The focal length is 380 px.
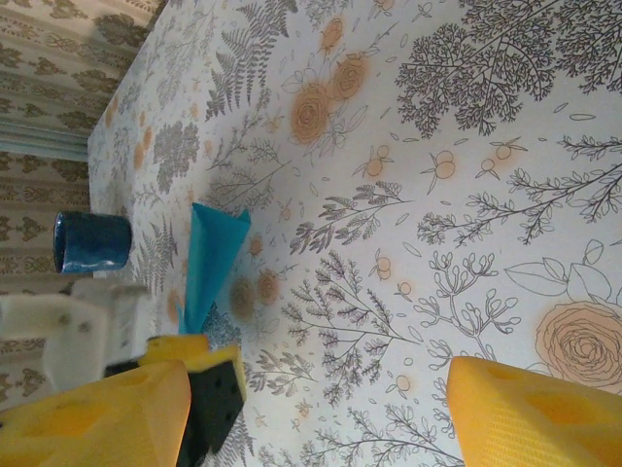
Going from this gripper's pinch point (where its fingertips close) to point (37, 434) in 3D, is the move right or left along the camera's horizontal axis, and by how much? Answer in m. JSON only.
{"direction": "left", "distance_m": 0.048}

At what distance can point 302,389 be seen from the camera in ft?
0.924

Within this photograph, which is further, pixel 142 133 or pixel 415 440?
pixel 142 133

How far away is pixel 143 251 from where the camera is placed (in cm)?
52.7

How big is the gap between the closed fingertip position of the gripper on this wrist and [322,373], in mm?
185

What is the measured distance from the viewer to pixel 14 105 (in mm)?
673

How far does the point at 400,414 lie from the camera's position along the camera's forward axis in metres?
0.220

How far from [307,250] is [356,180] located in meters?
0.066

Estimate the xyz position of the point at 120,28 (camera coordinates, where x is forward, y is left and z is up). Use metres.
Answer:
(0.541, 0.278, 0.294)

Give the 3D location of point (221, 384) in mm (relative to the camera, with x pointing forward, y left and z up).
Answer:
(237, 58, -95)

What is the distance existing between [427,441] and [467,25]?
22.3cm

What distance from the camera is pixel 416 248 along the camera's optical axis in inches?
8.46

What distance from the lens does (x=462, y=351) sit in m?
0.194

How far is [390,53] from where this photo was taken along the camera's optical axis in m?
0.230

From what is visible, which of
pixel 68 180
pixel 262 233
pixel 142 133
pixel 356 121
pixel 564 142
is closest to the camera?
pixel 564 142

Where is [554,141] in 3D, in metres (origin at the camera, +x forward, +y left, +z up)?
(0.166, -0.106, 0.040)

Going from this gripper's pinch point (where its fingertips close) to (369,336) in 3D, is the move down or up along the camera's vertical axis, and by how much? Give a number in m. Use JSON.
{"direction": "down", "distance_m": 0.029}

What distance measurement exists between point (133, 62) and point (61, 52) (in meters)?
0.110

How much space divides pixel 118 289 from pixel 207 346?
117mm

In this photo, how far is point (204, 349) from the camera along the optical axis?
0.295 metres

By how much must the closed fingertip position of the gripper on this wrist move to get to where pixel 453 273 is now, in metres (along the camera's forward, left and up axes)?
(0.105, -0.072, 0.014)

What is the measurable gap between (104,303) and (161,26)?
440 millimetres

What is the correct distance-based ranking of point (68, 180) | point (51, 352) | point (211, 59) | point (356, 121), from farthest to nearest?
point (68, 180) > point (211, 59) > point (356, 121) > point (51, 352)

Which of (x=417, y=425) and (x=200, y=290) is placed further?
(x=200, y=290)

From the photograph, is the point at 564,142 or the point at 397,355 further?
the point at 397,355

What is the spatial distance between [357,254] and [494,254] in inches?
3.41

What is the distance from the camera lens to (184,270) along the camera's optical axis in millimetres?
430
